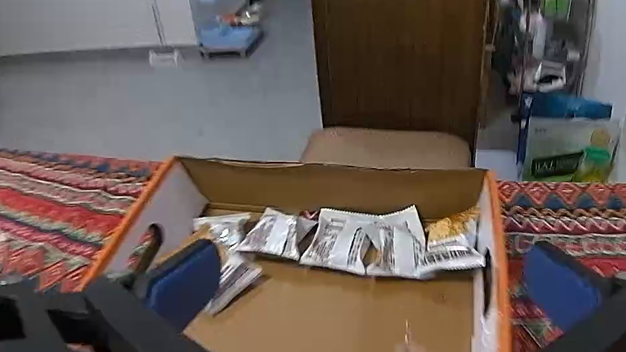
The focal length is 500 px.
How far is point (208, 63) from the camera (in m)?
2.627
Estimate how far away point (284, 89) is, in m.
2.330
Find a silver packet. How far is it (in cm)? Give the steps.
Position in the image: (338, 248)
Opposite edges: (315, 235), (369, 246)
Apparent size = sqrt((369 - 315)^2 + (246 - 235)^2) = 55 px
True size: about 5.2 cm
Depth = focal length * true size / apparent size = 500 * 5.2 / 55 = 47.3 cm
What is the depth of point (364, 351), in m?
0.362
